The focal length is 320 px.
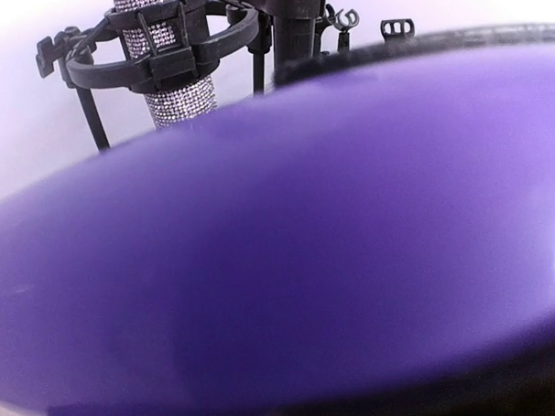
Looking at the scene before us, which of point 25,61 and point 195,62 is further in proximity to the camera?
point 25,61

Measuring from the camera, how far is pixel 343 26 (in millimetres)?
527

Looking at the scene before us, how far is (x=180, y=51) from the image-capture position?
0.358 feet

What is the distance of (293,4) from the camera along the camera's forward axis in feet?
0.70

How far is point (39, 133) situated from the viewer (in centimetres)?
34.7

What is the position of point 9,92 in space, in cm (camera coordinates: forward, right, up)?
(28.4, -32.9, 14.3)

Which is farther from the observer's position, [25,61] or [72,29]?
[25,61]

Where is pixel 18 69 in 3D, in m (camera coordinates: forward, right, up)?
(0.281, -0.316, 0.171)

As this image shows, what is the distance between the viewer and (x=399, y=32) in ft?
1.42

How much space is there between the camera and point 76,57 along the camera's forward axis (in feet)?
0.39

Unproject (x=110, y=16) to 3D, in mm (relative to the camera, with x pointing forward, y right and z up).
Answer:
(115, -75, 87)

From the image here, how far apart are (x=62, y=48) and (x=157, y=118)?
0.08 meters

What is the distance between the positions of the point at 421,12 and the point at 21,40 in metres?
0.77

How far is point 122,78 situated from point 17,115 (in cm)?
34.3

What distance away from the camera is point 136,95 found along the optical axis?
18.12 inches

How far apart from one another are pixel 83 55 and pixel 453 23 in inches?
29.50

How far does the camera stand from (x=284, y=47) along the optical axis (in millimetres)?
248

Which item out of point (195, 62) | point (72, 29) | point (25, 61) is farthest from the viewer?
point (25, 61)

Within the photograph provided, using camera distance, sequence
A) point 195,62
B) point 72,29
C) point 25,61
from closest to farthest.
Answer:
point 195,62, point 72,29, point 25,61

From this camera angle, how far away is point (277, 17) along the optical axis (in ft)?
0.76

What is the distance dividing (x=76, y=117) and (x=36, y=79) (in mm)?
89

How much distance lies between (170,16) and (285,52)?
15.5 centimetres
